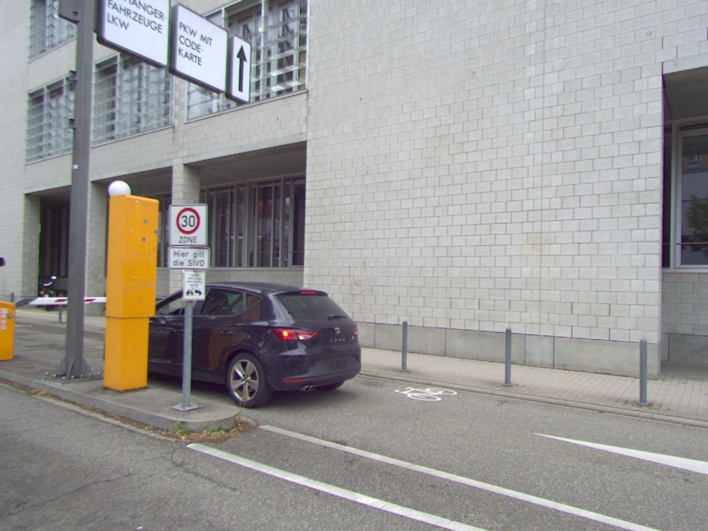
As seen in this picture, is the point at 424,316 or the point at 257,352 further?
the point at 424,316

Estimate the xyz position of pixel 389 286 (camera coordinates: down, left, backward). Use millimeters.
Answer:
(444, -778, -11213)

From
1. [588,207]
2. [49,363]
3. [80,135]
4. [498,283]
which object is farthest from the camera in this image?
[498,283]

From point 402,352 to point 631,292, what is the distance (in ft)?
14.4

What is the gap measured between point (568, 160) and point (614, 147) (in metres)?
0.77

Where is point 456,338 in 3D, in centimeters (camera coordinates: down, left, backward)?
(140, -203, -1025)

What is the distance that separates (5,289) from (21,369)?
1844 centimetres

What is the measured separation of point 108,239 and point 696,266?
1051 centimetres

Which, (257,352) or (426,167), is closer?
(257,352)

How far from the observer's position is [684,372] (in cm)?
887

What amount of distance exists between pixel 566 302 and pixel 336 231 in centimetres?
528

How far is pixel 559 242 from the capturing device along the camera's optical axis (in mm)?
9257

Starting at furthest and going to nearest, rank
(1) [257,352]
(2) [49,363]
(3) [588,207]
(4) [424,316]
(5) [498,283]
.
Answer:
(4) [424,316], (5) [498,283], (3) [588,207], (2) [49,363], (1) [257,352]

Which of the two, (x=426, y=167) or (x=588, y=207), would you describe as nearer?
(x=588, y=207)

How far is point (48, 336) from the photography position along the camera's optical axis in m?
12.3

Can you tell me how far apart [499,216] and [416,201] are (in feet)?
5.94

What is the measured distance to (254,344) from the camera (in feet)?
19.1

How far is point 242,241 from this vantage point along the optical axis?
18217 mm

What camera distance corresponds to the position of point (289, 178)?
17058 mm

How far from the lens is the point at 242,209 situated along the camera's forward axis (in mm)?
18256

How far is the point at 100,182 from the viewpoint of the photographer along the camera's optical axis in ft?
61.9

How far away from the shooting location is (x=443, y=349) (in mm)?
10411

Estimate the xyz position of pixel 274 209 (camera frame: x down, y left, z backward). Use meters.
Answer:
(-1.97, 2.95, -19.03)
